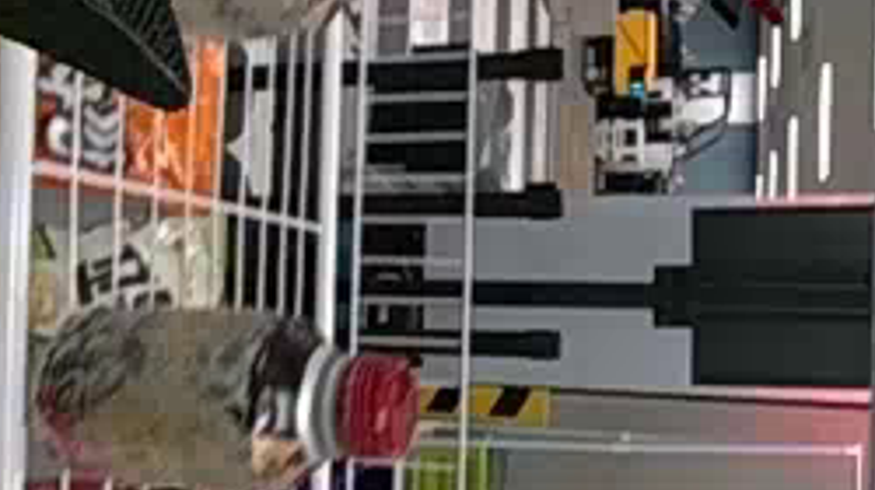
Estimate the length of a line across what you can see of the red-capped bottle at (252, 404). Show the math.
Physical span: about 13.2 cm
Endpoints: (36, 396), (417, 411)
Apparent span = sqrt((417 - 36)^2 + (411 - 396)^2) = 381 px
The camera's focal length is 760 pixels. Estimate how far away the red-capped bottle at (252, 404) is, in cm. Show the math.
Distance = focal length * physical span / apparent span = 760 * 13.2 / 381 = 26.3 cm
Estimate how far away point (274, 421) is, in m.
0.24
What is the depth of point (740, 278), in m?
1.31
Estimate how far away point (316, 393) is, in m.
0.25
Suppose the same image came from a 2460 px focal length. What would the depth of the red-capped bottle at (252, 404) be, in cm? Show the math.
Distance = focal length * physical span / apparent span = 2460 * 13.2 / 381 = 85.2 cm
